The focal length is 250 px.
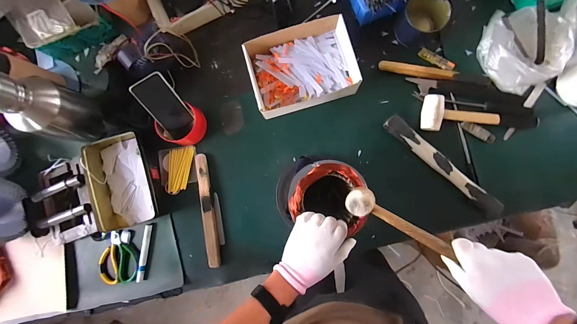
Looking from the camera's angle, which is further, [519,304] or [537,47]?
[537,47]

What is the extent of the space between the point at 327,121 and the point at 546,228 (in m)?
0.951

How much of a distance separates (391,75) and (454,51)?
0.551 feet

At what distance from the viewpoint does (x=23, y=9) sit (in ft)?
2.021

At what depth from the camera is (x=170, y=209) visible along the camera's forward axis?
66.4 cm

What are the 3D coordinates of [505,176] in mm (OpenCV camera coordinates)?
(525, 34, 616)

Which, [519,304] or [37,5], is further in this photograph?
[37,5]

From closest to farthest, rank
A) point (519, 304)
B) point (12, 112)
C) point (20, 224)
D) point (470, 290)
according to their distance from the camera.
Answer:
point (519, 304) → point (470, 290) → point (12, 112) → point (20, 224)

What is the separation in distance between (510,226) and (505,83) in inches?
29.81

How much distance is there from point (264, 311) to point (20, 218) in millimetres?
732

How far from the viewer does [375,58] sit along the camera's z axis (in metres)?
0.654

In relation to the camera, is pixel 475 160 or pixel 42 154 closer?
pixel 475 160

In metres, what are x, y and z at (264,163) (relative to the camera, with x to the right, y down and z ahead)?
(-0.063, 0.004, 0.661)

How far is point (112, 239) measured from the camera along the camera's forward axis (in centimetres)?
65.4

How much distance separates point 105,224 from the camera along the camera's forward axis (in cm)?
62.3

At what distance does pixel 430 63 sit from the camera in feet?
2.100

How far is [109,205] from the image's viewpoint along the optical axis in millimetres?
647

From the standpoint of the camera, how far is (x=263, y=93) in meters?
0.648

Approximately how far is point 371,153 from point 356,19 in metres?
0.346

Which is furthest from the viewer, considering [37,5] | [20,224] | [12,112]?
[20,224]

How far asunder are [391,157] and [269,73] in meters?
0.370

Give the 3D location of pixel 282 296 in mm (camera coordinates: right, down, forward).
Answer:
(-10, 229, 431)

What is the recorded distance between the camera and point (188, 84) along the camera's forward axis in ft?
2.193
